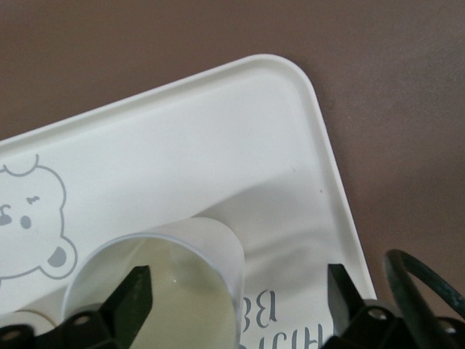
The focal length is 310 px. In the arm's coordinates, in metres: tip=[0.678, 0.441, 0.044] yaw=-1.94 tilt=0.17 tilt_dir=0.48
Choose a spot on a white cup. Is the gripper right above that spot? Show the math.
White cup: at (197, 321)
Spot straight below the gripper: (238, 270)
Gap right in the image ≈ -0.029 m
Gap up in the image ≈ -0.037 m
Image right, in the arm's axes = (cos(yaw), sin(yaw)) = (cos(-1.94), sin(-1.94)) = (-0.361, -0.933)
Image up, in the arm's axes = (-sin(yaw), cos(yaw)) = (0.933, -0.361)
Move = gap right × image right + gap up × image up = -0.029 × (-0.361, -0.933) + (-0.037) × (0.933, -0.361) = (-0.024, 0.040) m
New position = tip + move = (0.678, 0.441) + (-0.024, 0.040) = (0.654, 0.481) m
Distance to move = √((-0.024)² + 0.040²) = 0.047 m
Lined up (within 0.02 m)? 0.047 ≥ 0.02, so no
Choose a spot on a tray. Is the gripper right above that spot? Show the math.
Tray: at (226, 144)
Spot straight below the gripper: (238, 270)
Gap right in the image ≈ -0.015 m
Gap up in the image ≈ 0.069 m
Image right, in the arm's axes = (cos(yaw), sin(yaw)) = (cos(-1.94), sin(-1.94)) = (-0.361, -0.933)
Image up, in the arm's axes = (-sin(yaw), cos(yaw)) = (0.933, -0.361)
Move = gap right × image right + gap up × image up = -0.015 × (-0.361, -0.933) + 0.069 × (0.933, -0.361) = (0.070, -0.011) m
New position = tip + move = (0.678, 0.441) + (0.070, -0.011) = (0.748, 0.430) m
Distance to move = √(0.070² + (-0.011)²) = 0.071 m
Lined up (within 0.02 m)? 0.071 ≥ 0.02, so no
